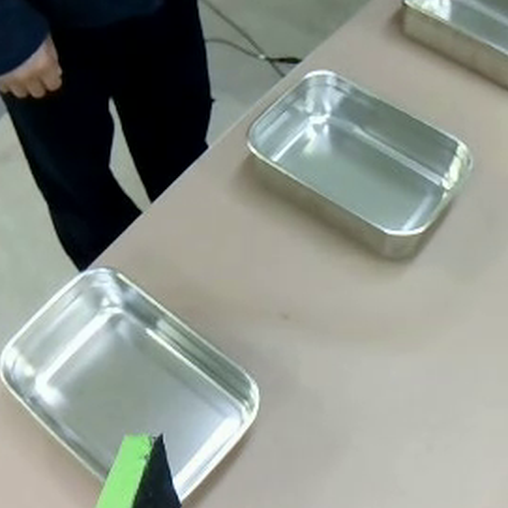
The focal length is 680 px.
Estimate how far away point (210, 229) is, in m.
0.610
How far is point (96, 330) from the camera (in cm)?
53.5
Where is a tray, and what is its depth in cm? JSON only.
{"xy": [104, 366], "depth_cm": 53.0}
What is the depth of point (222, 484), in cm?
50.0
